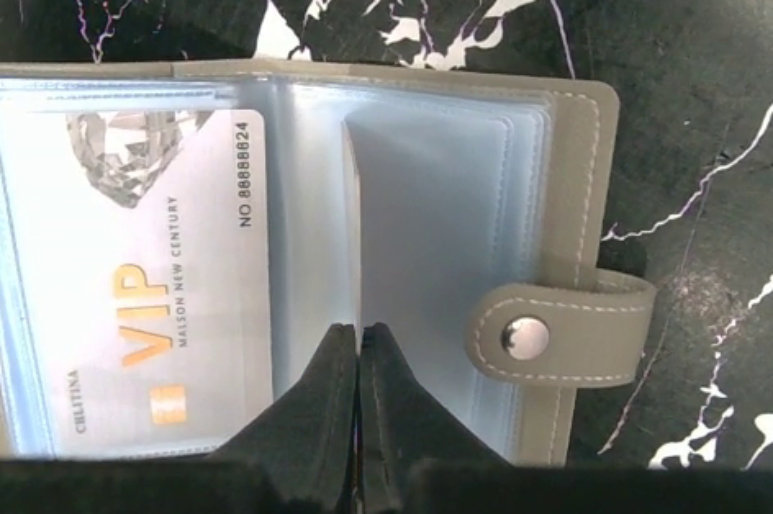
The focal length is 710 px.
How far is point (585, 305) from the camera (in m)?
0.148
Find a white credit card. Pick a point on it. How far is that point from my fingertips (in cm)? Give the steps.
Where the fingertips would meet: at (359, 337), depth ≈ 14.9 cm
White credit card: at (133, 182), depth ≈ 15.8 cm
Forward = object depth - fingertip depth = 15.8 - 14.9 = 0.9 cm
Right of the fingertips ≈ -5.0 cm
Down from the fingertips ≈ -3.3 cm
Straight-line distance = sqrt(forward^2 + right^2 + down^2) = sqrt(0.9^2 + (-5.0)^2 + (-3.3)^2) = 6.1 cm
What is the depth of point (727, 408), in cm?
16.3
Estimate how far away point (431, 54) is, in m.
0.155
